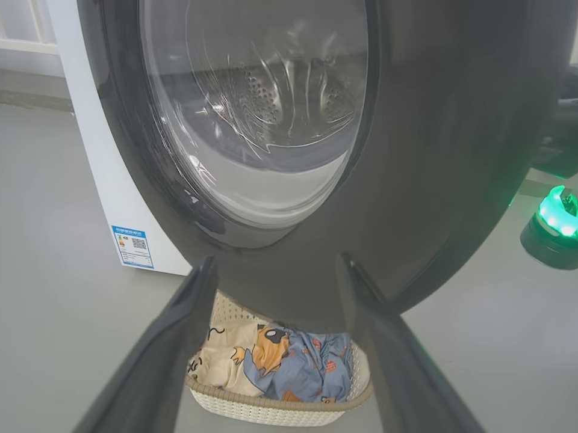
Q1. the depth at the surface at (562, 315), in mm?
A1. About 695 millimeters.

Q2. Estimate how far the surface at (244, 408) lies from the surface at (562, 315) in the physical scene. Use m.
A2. About 0.77 meters.

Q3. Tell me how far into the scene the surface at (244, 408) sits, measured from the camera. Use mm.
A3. About 374 millimeters.

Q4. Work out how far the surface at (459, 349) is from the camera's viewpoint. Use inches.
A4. About 23 inches.

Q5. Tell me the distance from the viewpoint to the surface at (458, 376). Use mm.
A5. About 546 millimeters.

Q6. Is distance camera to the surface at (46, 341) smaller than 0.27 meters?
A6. No.

